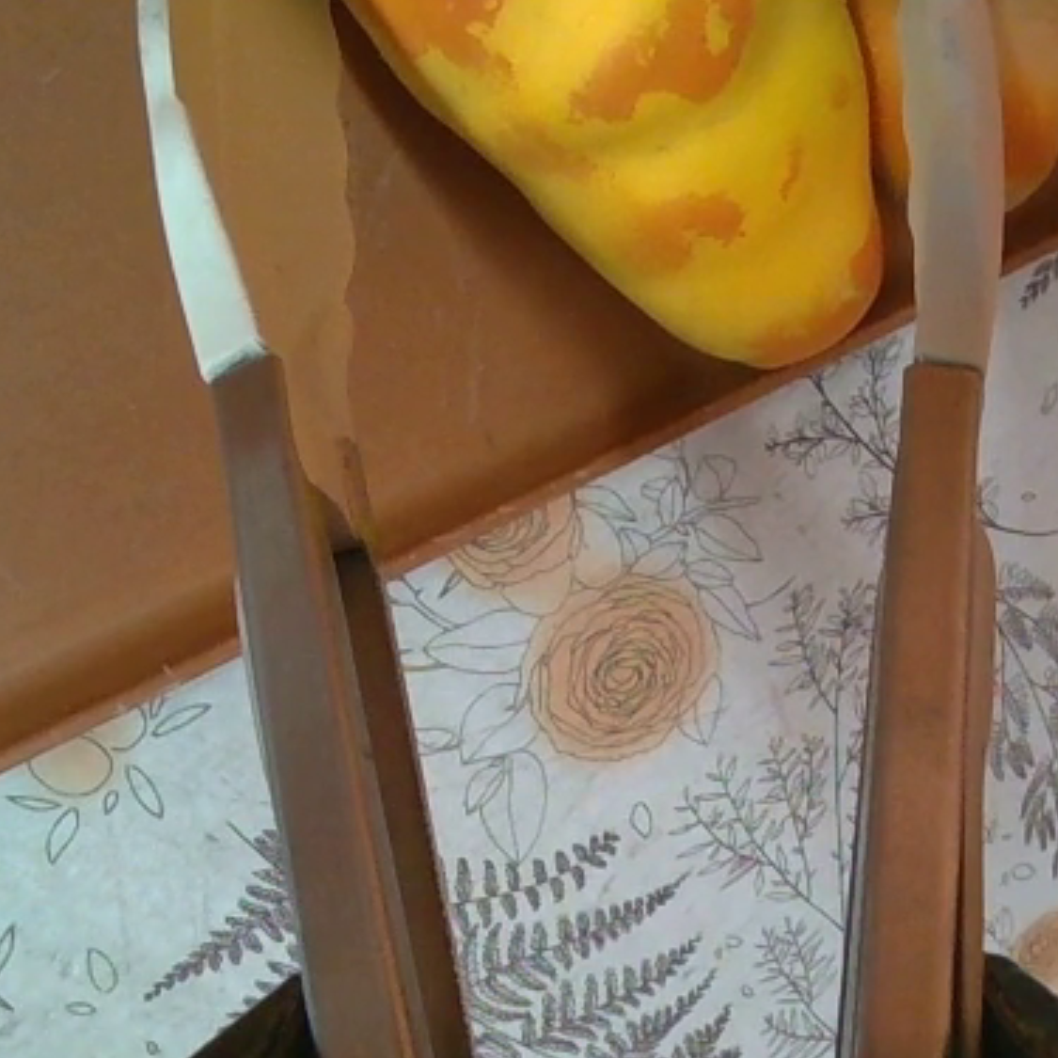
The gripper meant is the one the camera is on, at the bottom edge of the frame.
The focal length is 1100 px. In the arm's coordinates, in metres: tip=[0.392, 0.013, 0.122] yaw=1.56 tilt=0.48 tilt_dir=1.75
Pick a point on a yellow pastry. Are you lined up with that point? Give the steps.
Yellow pastry: pixel (624, 131)
Going straight down, the gripper lands at: (647, 1013)
Offset right in the picture: about 0.026 m (measured parallel to the ground, though from here the point appears left of the landing spot)
Offset up in the picture: about 0.073 m
Picture right, in the arm's axes = (cos(yaw), sin(yaw)) = (cos(1.56), sin(1.56)) = (0.011, 1.000)
Picture up, in the arm's axes = (-sin(yaw), cos(yaw)) = (-1.000, 0.011)
Move = offset right * picture right + offset up * picture up = 0.026 * (0.011, 1.000) + 0.073 * (-1.000, 0.011) = (-0.073, 0.027) m
Target = tip + move = (0.392, 0.013) + (-0.073, 0.027) = (0.319, 0.040) m
Distance to move = sqrt((-0.073)^2 + 0.027^2) = 0.078 m
Lined up (within 0.02 m)? 0.078 >= 0.02, so no
